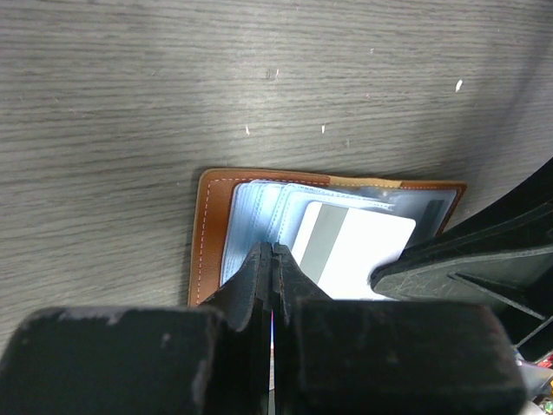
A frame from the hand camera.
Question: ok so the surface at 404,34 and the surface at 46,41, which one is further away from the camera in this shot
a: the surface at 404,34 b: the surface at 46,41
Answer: a: the surface at 404,34

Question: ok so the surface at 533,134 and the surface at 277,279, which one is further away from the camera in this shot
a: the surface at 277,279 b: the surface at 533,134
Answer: b: the surface at 533,134

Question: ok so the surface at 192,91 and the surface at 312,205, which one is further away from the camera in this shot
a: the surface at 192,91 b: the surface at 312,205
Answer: b: the surface at 312,205

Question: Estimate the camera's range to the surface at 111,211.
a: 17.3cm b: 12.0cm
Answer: b: 12.0cm

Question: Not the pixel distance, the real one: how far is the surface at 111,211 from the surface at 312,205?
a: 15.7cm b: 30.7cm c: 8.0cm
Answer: c: 8.0cm

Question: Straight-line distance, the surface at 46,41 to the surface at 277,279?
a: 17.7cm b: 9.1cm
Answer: b: 9.1cm

